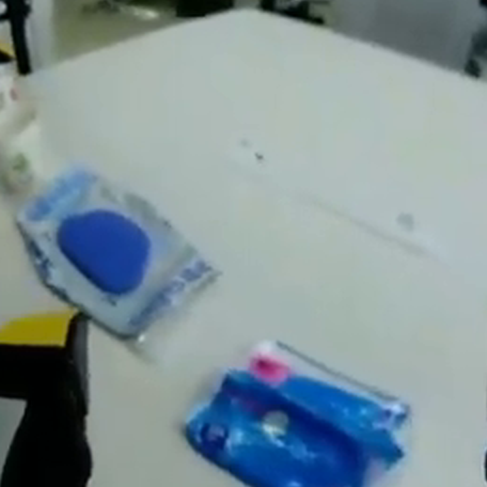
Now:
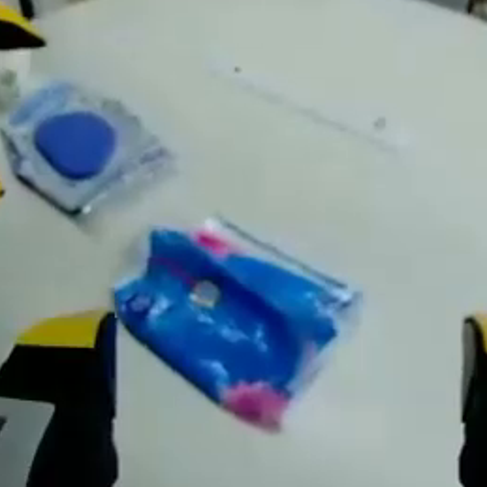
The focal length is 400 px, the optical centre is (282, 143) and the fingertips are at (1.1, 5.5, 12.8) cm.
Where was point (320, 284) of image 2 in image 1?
[372, 400]
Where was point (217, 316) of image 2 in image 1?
[288, 440]
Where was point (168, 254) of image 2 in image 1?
[239, 391]
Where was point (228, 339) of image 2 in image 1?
[300, 460]
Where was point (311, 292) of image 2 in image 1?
[365, 408]
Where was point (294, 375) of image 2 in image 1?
[363, 485]
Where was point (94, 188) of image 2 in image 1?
[140, 310]
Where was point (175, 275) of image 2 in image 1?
[245, 406]
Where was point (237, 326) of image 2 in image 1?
[307, 447]
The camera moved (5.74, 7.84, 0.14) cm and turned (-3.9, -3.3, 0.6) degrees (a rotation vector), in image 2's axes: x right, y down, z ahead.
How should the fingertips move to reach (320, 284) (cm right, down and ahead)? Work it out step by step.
Match in image 1: (372, 400)
Lens distortion: too large to triangulate
Depth ≈ 24.8 cm
Right of the camera ≈ 2.5 cm
Down from the camera ≈ 9.2 cm
From the fingertips = (right, down, depth) - fingertips = (2.5, 9.2, 24.8) - (1.1, 5.5, 12.8) = (1.4, 3.7, 12.0) cm
Between the fingers? no
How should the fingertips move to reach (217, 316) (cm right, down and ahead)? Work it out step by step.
Match in image 1: (288, 440)
Lens distortion: too large to triangulate
Depth ≈ 21.9 cm
Right of the camera ≈ -3.9 cm
Down from the camera ≈ 10.3 cm
From the fingertips = (right, down, depth) - fingertips = (-3.9, 10.3, 21.9) - (1.1, 5.5, 12.8) = (-5.0, 4.8, 9.1) cm
Between the fingers? no
